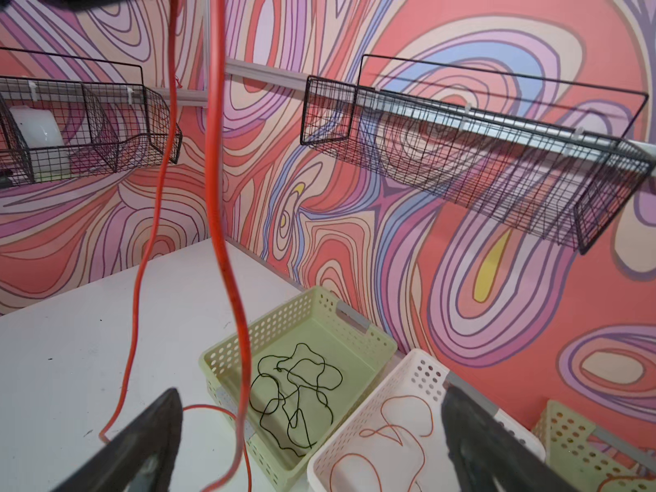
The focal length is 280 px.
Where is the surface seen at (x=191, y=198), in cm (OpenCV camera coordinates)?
(-41.6, -13.4, 80.4)

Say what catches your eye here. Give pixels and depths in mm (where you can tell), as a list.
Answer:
- dark cable (295, 400)
- green basket (381, 341): 540 mm

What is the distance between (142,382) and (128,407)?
1.60 inches

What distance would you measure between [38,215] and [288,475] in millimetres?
671

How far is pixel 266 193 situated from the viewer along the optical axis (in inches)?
30.05

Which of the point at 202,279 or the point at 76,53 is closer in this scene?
the point at 76,53

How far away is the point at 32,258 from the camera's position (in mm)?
543

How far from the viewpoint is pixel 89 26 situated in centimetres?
48.3

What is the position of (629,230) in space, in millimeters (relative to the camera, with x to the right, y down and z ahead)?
(405, -20, 406)

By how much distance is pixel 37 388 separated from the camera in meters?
0.401

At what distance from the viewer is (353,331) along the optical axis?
58.1cm

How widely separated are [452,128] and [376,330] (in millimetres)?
364

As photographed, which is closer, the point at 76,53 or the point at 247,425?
the point at 247,425

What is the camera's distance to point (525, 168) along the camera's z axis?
1.458 feet

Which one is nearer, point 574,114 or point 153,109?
point 574,114

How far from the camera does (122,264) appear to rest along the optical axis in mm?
704

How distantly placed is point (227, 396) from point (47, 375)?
1.066 feet

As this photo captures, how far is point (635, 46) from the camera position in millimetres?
360
